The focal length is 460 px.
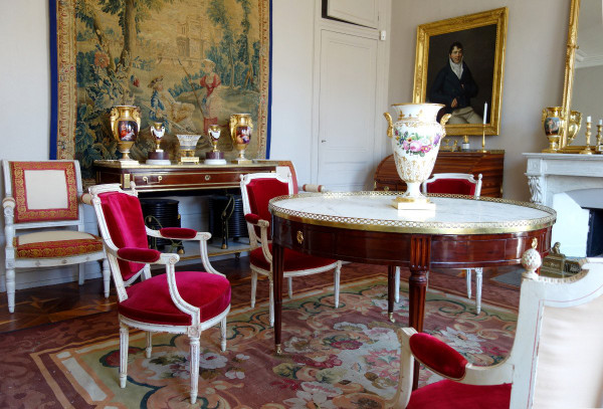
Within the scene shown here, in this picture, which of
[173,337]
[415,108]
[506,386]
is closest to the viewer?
[506,386]

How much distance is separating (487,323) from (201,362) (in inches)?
71.3

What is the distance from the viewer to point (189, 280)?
2.18 meters

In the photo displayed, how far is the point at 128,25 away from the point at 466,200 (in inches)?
120

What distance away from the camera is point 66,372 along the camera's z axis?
7.31ft

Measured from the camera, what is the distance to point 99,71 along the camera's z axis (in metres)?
3.71

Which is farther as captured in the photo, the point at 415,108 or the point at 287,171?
the point at 287,171

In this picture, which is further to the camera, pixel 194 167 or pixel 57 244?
pixel 194 167

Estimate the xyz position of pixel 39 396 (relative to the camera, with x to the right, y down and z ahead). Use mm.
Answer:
(-1141, 837, 2006)

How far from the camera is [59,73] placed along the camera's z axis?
3533 millimetres

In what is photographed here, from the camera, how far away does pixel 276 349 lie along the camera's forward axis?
2447mm

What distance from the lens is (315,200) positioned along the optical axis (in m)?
2.43

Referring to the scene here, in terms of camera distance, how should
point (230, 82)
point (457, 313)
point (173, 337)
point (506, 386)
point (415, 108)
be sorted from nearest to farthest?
point (506, 386) → point (415, 108) → point (173, 337) → point (457, 313) → point (230, 82)

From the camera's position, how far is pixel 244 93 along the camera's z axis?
457 cm

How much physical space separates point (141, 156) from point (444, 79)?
11.0 feet

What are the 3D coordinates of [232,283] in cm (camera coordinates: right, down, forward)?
(-56, 65, 375)

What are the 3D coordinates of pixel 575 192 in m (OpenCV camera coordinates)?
(2.40, -0.11, 4.04)

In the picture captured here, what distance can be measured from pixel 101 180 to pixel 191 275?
6.24 feet

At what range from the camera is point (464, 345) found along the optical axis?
2.62m

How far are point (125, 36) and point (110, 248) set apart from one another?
2.48 m

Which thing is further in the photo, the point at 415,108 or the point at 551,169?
the point at 551,169

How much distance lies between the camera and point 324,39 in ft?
16.9

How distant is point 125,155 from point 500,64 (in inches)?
146
